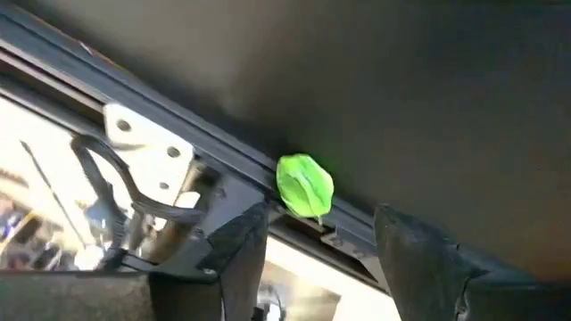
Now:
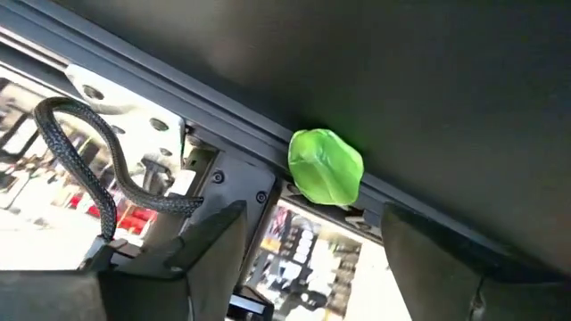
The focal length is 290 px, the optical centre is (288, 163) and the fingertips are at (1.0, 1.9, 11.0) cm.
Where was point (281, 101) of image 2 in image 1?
[267, 135]
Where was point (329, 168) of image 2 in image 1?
[310, 182]
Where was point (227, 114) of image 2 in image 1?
[227, 146]
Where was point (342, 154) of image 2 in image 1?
[318, 173]
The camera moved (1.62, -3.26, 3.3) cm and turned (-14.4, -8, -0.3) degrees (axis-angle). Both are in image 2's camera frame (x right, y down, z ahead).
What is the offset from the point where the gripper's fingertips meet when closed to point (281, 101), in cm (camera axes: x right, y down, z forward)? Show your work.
Match in image 1: (267, 135)
Lens distortion: small
Corrected for the turn = (267, 135) rotated by (14.4, 8, 0.3) degrees = (308, 58)
Disparity in y = 58 − 101 = -43 px
Pixels from centre = 58 − 163 = -105 px
Depth = (focal length × move down − pixels from centre × move ahead) ÷ disparity = (290 × (-3.26) − (-105) × 3.3) ÷ (-43) = (-945.4 − (-346.5)) ÷ (-43) = -598.9 ÷ (-43) = 13.9 cm
Right of the camera = (x − centre x) × depth ÷ focal length = (281 − 288) × 13.9 ÷ 290 = -0.3 cm
Down from the camera = (y − centre y) × depth ÷ focal length = (101 − 163) × 13.9 ÷ 290 = -3.0 cm
Offset = (right, down, depth) − fingertips = (-0.3, -3.0, 13.9) − (1.0, 1.9, 11.0) = (-1.3, -4.9, 2.9) cm
Between the fingers? no
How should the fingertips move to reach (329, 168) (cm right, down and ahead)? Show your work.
Match in image 1: (310, 182)
Lens distortion: small
Corrected for the turn = (310, 182) rotated by (14.4, 8, 0.3) degrees = (352, 108)
Disparity in y = 108 − 168 = -60 px
Pixels from centre = 108 − 163 = -55 px
Depth = (focal length × move down − pixels from centre × move ahead) ÷ disparity = (290 × (-3.26) − (-55) × 3.3) ÷ (-60) = (-945.4 − (-181.5)) ÷ (-60) = -763.9 ÷ (-60) = 12.7 cm
Right of the camera = (x − centre x) × depth ÷ focal length = (329 − 288) × 12.7 ÷ 290 = 1.8 cm
Down from the camera = (y − centre y) × depth ÷ focal length = (168 − 163) × 12.7 ÷ 290 = 0.2 cm
Offset = (right, down, depth) − fingertips = (1.8, 0.2, 12.7) − (1.0, 1.9, 11.0) = (0.8, -1.7, 1.7) cm
Between the fingers? no
